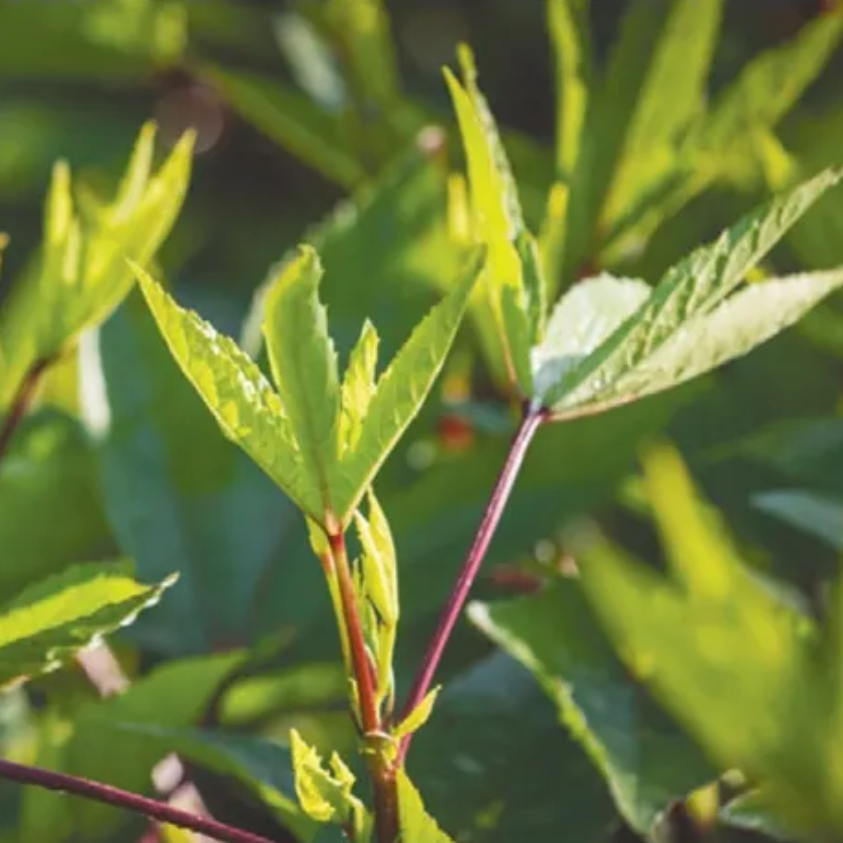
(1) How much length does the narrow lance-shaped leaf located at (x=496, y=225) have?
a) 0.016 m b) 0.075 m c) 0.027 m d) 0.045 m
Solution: b)
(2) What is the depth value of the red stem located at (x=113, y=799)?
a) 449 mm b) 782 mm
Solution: a)
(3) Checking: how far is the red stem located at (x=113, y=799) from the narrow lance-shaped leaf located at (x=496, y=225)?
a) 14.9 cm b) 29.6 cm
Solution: a)
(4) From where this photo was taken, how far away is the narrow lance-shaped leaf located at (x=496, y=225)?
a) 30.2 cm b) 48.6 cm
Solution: b)
